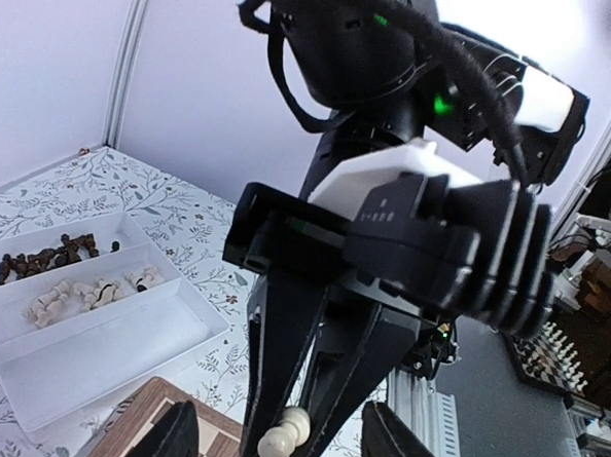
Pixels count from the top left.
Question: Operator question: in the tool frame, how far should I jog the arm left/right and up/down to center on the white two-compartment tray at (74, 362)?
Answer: Left: 22.3 cm, down: 16.9 cm.

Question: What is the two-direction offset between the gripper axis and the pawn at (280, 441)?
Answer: Right: 0.0 cm, down: 1.8 cm.

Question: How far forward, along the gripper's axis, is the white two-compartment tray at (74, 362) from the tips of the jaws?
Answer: 17.1 cm.

